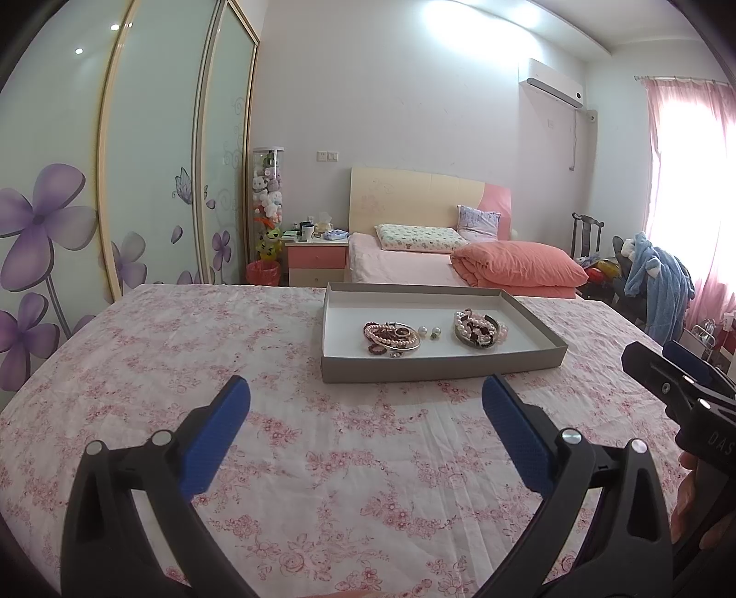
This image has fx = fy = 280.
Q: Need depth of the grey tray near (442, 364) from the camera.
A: Depth: 292 mm.
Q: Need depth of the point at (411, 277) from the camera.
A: Depth: 1504 mm.
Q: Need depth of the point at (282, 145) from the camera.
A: Depth: 2015 mm.
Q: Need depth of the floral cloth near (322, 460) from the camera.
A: Depth: 201 mm.
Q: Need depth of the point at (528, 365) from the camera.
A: Depth: 312 mm.
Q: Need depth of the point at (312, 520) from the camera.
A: Depth: 150 mm.
